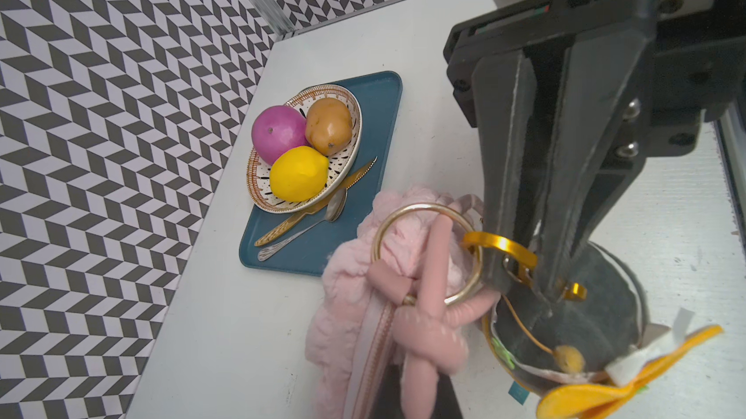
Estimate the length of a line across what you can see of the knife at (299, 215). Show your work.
Physical size ≈ 19.7 cm
Edges: (256, 246), (371, 167)
Apparent size = sqrt((371 - 256)^2 + (246 - 167)^2) = 140 px
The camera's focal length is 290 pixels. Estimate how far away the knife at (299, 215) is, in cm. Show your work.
Distance from the camera = focal length * physical size / apparent size = 290 * 19.7 / 140 = 40.8 cm
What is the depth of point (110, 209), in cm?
41.3
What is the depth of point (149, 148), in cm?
44.9
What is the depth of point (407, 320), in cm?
7.9
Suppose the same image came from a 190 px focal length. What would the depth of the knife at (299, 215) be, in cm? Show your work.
Distance from the camera = focal length * physical size / apparent size = 190 * 19.7 / 140 = 26.7 cm
